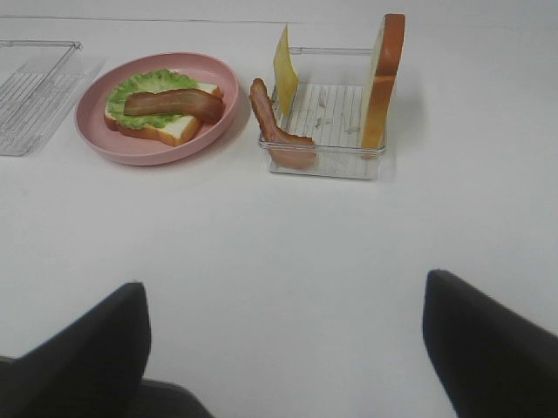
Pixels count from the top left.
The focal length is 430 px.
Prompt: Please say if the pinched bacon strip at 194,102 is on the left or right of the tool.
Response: left

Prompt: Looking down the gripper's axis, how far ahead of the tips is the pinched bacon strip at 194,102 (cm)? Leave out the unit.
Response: 44.0

